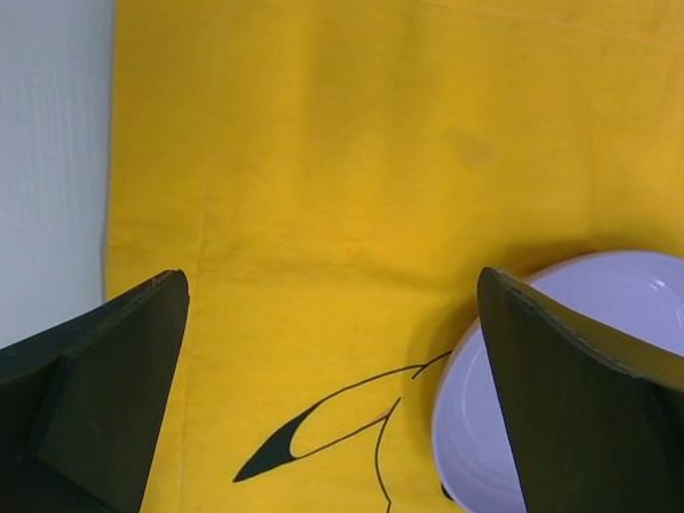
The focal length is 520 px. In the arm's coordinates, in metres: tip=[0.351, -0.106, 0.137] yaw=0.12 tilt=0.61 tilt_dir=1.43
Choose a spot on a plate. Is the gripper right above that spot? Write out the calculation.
Plate: pixel (655, 295)
Spot straight below the gripper: (291, 189)
Gap right in the image ≈ 0.212 m
Gap up in the image ≈ -0.071 m
Image right, in the arm's axes = (cos(yaw), sin(yaw)) = (cos(0.12), sin(0.12)) = (0.993, 0.120)
Image up, in the arm's axes = (-sin(yaw), cos(yaw)) = (-0.120, 0.993)
Move = gap right × image right + gap up × image up = 0.212 × (0.993, 0.120) + (-0.071) × (-0.120, 0.993) = (0.219, -0.045) m
New position = tip + move = (0.351, -0.106) + (0.219, -0.045) = (0.570, -0.151) m
Length of the move = √(0.219² + (-0.045)²) = 0.224 m
Lined up (within 0.02 m)? 0.224 ≥ 0.02, so no
